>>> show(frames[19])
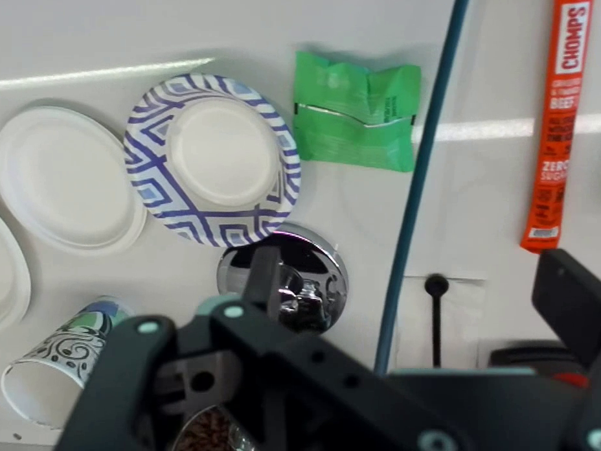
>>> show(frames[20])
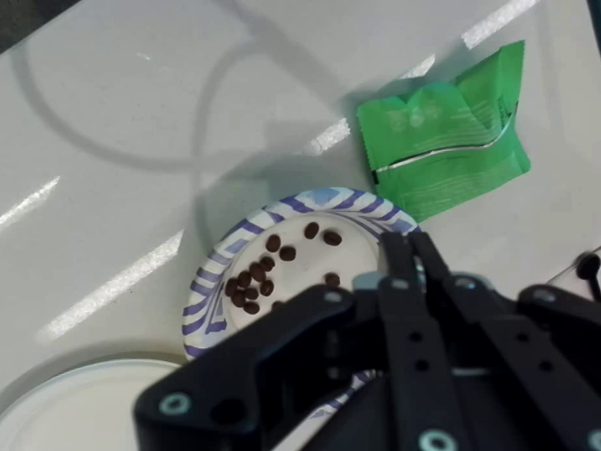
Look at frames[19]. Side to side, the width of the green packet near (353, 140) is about 4 inches.
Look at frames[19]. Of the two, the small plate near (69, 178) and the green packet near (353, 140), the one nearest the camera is the green packet.
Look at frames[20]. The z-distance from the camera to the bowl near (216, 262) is 9 inches.
